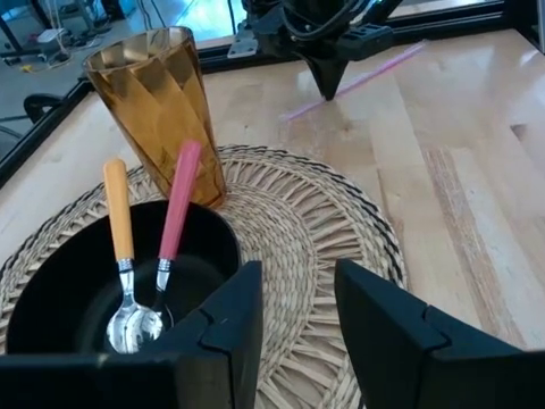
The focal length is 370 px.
Tell me the distance between the camera and the spot at (125, 291). Answer in millimetres. Format: JSON
Answer:
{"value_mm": 259}
Tell me the distance between the camera and the spot at (467, 294). Answer in millimetres. Format: JSON
Answer:
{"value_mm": 264}
Tell me the distance between the camera and the spot at (111, 231). Answer in millimetres. Format: JSON
Answer:
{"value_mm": 279}
Tell me the distance between the camera and the spot at (270, 149). Answer in millimetres. Format: JSON
Answer:
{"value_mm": 432}
